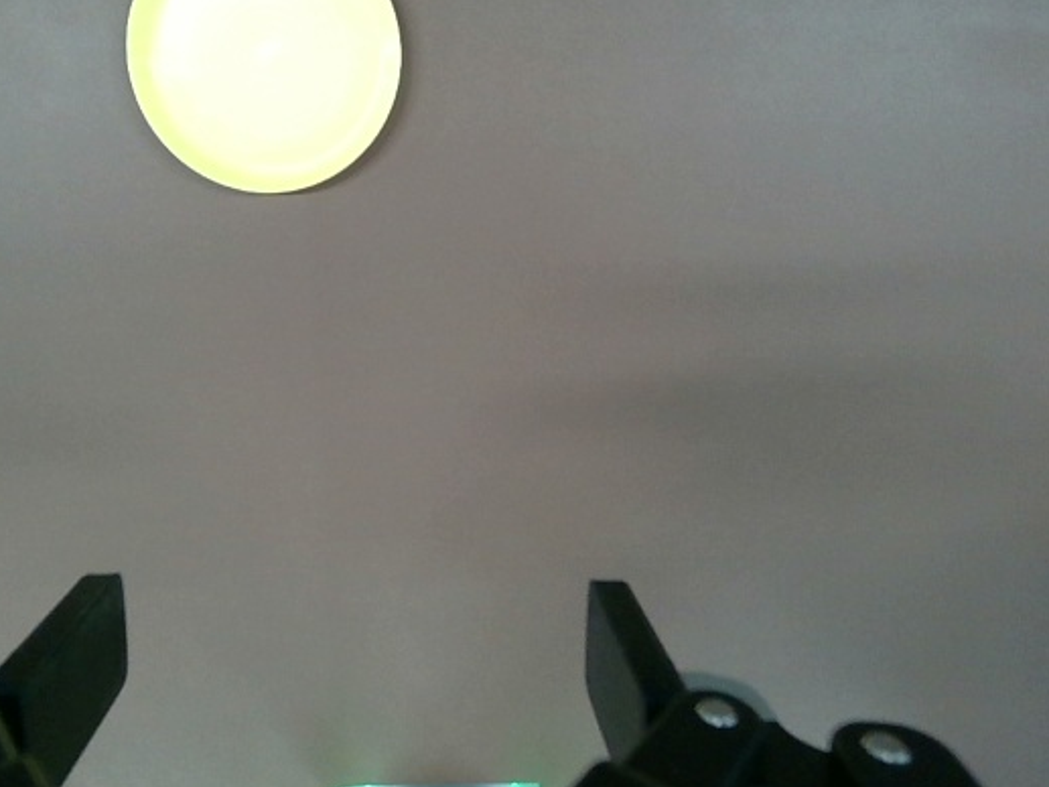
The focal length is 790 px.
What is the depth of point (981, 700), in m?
0.674
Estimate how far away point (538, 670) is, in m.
0.664
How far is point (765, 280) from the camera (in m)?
0.582
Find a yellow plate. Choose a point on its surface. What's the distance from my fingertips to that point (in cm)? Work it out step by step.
Where the fingertips would meet: pixel (365, 597), depth ≈ 16.4 cm
Yellow plate: pixel (264, 49), depth ≈ 53.7 cm
Ahead = object depth - fingertip depth = 53.7 - 16.4 = 37.3 cm
Right of the fingertips ≈ -9.4 cm
Down from the fingertips ≈ -23.9 cm
Total distance = sqrt(ahead^2 + right^2 + down^2) = sqrt(37.3^2 + (-9.4)^2 + (-23.9)^2) = 45.3 cm
